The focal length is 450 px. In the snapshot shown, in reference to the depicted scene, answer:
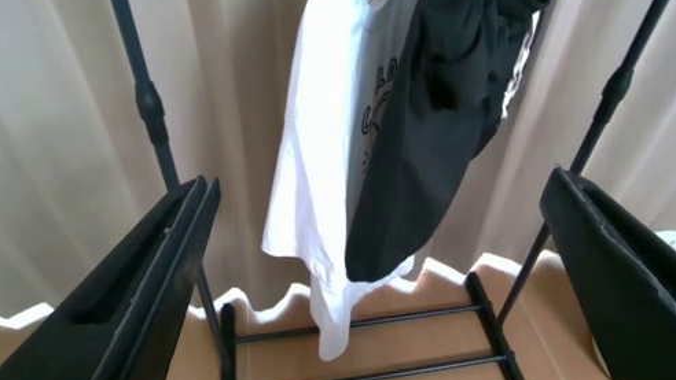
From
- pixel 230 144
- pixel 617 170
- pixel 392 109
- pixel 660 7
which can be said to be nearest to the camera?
pixel 392 109

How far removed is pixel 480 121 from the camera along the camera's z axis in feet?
1.963

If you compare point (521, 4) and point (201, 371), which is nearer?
point (521, 4)

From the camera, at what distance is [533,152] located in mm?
1146

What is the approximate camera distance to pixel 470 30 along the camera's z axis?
481mm

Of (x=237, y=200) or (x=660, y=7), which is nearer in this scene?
(x=660, y=7)

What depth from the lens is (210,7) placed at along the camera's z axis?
713 mm

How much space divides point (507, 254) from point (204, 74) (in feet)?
3.552

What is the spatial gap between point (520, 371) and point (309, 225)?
93.1cm

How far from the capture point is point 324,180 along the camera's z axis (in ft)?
1.589

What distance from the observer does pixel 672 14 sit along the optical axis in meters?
0.854

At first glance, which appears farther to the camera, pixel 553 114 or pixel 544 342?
pixel 544 342

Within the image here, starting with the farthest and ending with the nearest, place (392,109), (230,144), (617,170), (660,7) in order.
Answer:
(617,170) → (230,144) → (660,7) → (392,109)

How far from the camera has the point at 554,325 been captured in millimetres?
1292

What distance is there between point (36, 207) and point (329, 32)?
89.6cm

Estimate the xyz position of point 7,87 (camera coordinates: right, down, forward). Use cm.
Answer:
(-56.5, -17.6, 77.6)

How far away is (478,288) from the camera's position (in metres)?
1.358

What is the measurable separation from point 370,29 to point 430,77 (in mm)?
89

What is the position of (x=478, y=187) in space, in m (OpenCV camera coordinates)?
(0.363, -0.007, 1.145)

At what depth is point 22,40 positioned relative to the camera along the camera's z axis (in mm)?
721

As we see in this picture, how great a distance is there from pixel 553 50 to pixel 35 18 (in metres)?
0.896

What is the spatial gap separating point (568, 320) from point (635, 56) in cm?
90.6

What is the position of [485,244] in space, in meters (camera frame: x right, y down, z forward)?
(0.455, 0.169, 1.360)
